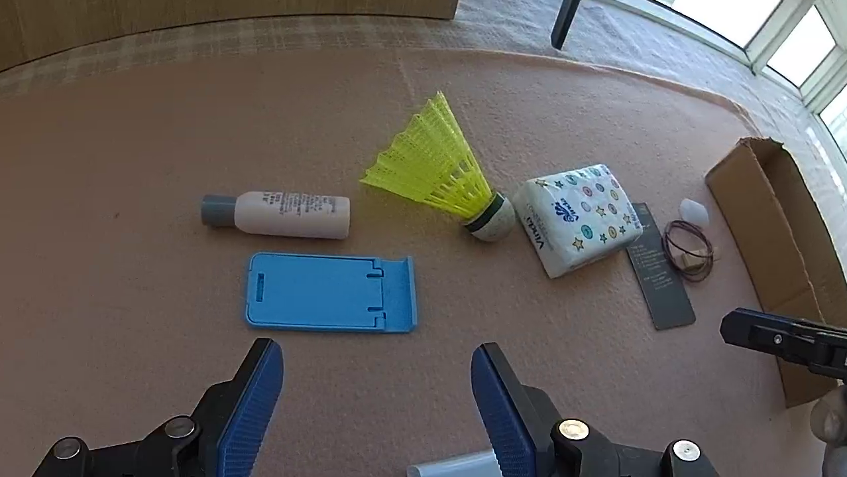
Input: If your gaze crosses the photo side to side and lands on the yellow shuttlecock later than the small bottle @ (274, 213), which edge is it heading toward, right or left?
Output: right
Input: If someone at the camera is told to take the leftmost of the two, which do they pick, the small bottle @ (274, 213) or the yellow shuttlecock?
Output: the small bottle
